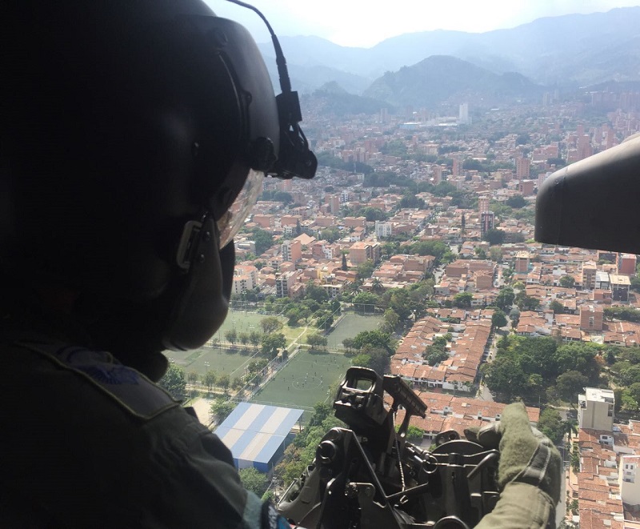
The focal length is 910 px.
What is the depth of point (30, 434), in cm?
87.1
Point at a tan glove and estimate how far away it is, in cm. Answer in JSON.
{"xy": [521, 471], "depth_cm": 138.4}
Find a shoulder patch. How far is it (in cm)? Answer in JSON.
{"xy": [110, 377], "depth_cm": 89.8}
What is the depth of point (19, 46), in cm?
94.9
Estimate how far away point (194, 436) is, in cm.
89.3
